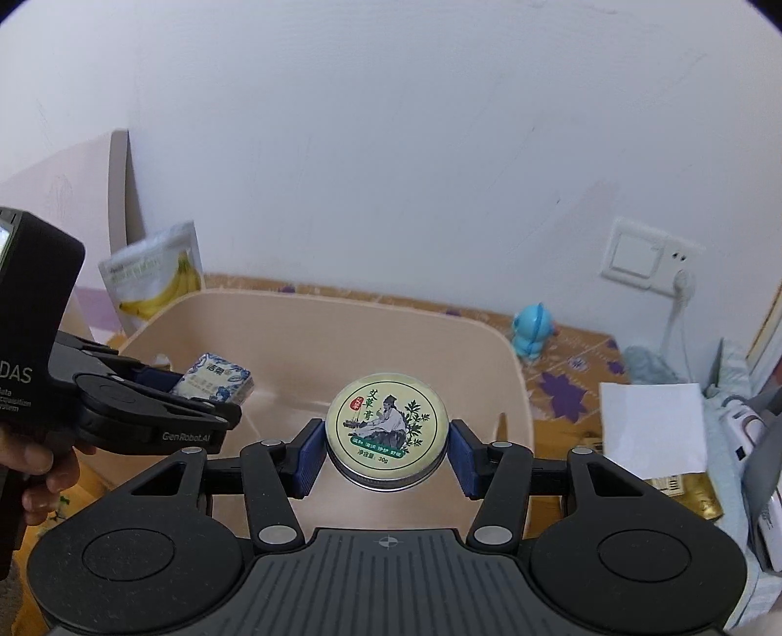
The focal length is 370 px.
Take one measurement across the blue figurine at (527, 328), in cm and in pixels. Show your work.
Actual size ~ 4.8 cm
Edges: (513, 320), (547, 340)
Apparent size = sqrt((547 - 513)**2 + (340 - 320)**2) = 39 px
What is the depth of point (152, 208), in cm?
53.4
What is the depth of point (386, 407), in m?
0.14
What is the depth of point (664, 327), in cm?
46.9
